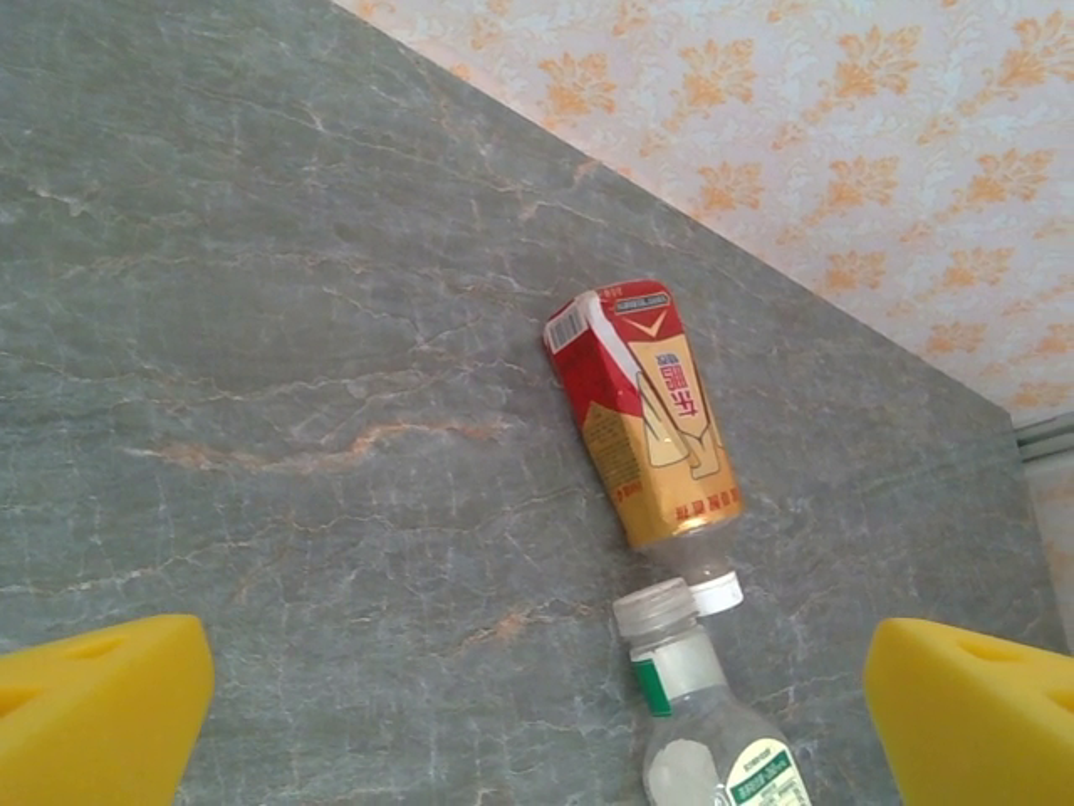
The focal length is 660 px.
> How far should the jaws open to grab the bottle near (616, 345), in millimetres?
Maybe 67 mm.
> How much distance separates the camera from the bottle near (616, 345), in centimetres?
The depth is 34.9 cm.
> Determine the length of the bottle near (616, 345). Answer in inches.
I'd put the bottle near (616, 345) at 7.0 in.
